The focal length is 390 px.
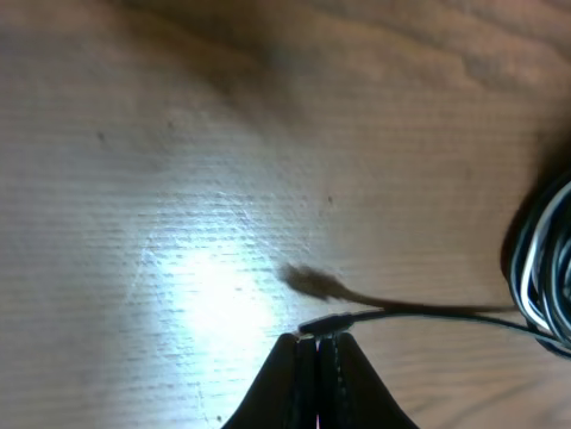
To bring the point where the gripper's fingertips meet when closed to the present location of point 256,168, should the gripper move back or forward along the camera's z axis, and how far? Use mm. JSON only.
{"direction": "forward", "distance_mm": 51}

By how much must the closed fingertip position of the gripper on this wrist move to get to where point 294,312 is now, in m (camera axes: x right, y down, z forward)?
(-0.002, 0.011, 0.083)

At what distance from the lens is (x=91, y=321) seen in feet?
0.518

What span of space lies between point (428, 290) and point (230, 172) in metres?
0.117

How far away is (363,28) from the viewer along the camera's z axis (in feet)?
0.437

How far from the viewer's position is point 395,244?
0.573 ft

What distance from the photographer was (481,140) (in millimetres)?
162

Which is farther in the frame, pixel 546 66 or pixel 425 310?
pixel 425 310

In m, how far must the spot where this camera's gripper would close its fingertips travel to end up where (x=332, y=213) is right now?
0.076

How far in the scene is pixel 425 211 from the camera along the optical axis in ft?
0.560

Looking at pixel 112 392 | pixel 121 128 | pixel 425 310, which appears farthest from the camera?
pixel 425 310

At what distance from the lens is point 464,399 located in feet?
0.777

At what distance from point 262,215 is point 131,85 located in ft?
0.210

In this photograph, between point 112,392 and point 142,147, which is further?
point 112,392

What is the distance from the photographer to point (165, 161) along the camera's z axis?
138 millimetres

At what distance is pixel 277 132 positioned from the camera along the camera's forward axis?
0.142 meters

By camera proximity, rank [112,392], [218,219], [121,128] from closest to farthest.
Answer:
[121,128] < [218,219] < [112,392]

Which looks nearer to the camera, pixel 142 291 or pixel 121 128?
pixel 121 128

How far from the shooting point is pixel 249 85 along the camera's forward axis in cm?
13.4

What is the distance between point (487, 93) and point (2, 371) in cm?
22.4

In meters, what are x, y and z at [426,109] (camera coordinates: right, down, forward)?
(0.056, -0.042, 0.150)

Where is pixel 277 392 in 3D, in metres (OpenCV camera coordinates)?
(-0.001, 0.030, 0.066)

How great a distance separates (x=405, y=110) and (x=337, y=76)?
0.103 feet

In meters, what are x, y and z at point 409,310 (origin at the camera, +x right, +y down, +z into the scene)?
(0.064, 0.049, 0.194)

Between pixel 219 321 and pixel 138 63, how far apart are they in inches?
4.19

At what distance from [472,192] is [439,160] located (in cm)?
2.6

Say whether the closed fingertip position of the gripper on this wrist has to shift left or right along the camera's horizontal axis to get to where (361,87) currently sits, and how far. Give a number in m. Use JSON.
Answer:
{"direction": "right", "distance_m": 0.022}
